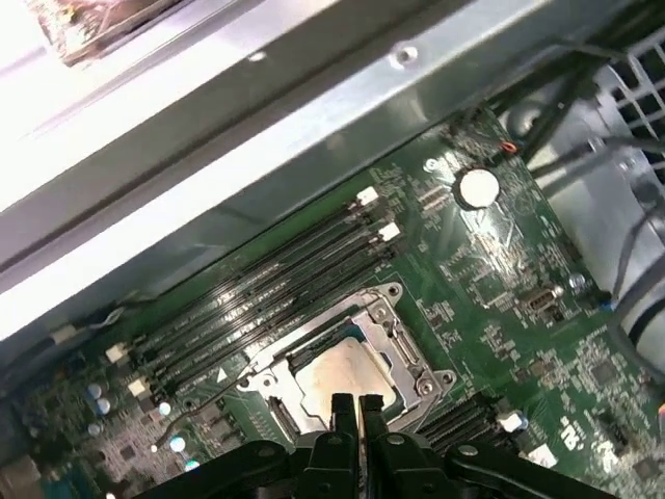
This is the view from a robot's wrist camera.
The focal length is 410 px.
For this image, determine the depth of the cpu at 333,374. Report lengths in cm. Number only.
21.3
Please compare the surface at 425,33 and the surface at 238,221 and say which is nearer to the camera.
surface at 425,33
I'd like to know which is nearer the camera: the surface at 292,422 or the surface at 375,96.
surface at 375,96
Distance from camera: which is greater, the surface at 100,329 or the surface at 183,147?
surface at 100,329
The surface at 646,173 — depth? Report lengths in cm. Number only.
22.9
